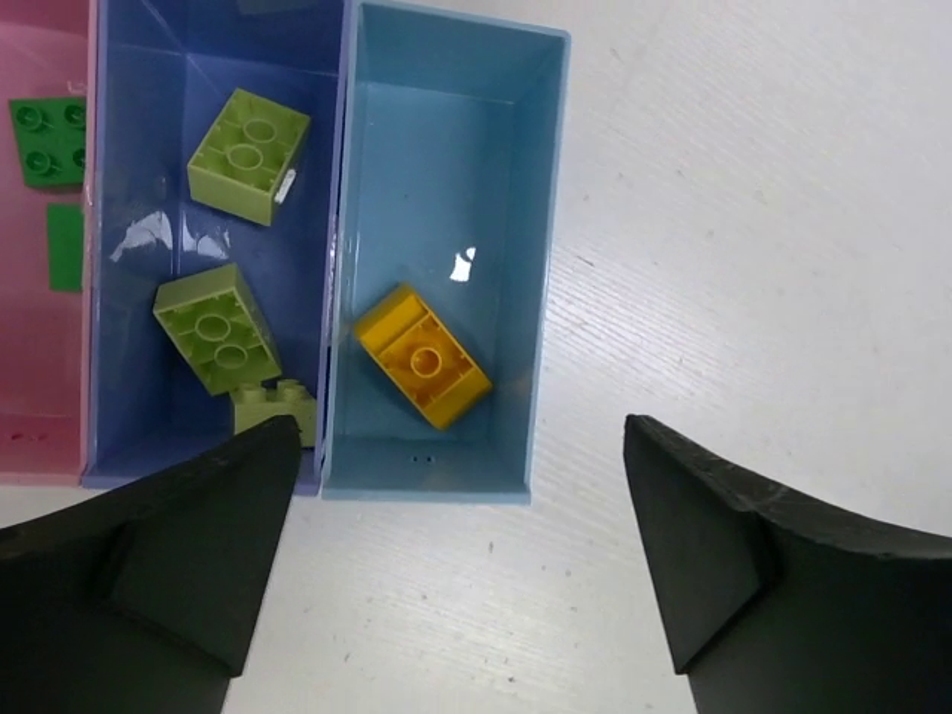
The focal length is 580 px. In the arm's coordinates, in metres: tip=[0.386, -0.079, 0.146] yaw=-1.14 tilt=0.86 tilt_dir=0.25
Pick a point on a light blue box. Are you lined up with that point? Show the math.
Light blue box: at (454, 95)
Spot straight below the gripper: (418, 391)
Offset right in the image ≈ 0.019 m
Offset up in the image ≈ 0.131 m
Image right, in the arm's axes = (cos(yaw), sin(yaw)) = (cos(-1.14), sin(-1.14)) = (0.418, -0.909)
Image up, in the arm's axes = (-sin(yaw), cos(yaw)) = (0.909, 0.418)
Move = offset right × image right + offset up × image up = 0.019 × (0.418, -0.909) + 0.131 × (0.909, 0.418) = (0.127, 0.037) m
New position = tip + move = (0.386, -0.079) + (0.127, 0.037) = (0.513, -0.042) m
Length of the move = √(0.127² + 0.037²) = 0.132 m
Lined up (within 0.02 m)? 0.132 ≥ 0.02, so no
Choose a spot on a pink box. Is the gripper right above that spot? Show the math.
Pink box: at (45, 48)
Spot straight below the gripper: (418, 391)
Offset right in the image ≈ -0.146 m
Offset up in the image ≈ 0.140 m
Image right, in the arm's axes = (cos(yaw), sin(yaw)) = (cos(-1.14), sin(-1.14)) = (0.418, -0.909)
Image up, in the arm's axes = (-sin(yaw), cos(yaw)) = (0.909, 0.418)
Move = offset right × image right + offset up × image up = -0.146 × (0.418, -0.909) + 0.140 × (0.909, 0.418) = (0.066, 0.191) m
New position = tip + move = (0.386, -0.079) + (0.066, 0.191) = (0.452, 0.112) m
Length of the move = √(0.066² + 0.191²) = 0.202 m
Lined up (within 0.02 m)? 0.202 ≥ 0.02, so no
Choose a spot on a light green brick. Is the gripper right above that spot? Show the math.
Light green brick: at (206, 311)
Spot straight below the gripper: (418, 391)
Offset right in the image ≈ -0.083 m
Offset up in the image ≈ 0.034 m
Image right, in the arm's axes = (cos(yaw), sin(yaw)) = (cos(-1.14), sin(-1.14)) = (0.418, -0.909)
Image up, in the arm's axes = (-sin(yaw), cos(yaw)) = (0.909, 0.418)
Move = offset right × image right + offset up × image up = -0.083 × (0.418, -0.909) + 0.034 × (0.909, 0.418) = (-0.004, 0.090) m
New position = tip + move = (0.386, -0.079) + (-0.004, 0.090) = (0.382, 0.011) m
Length of the move = √((-0.004)² + 0.090²) = 0.090 m
Lined up (within 0.02 m)? 0.090 ≥ 0.02, so no
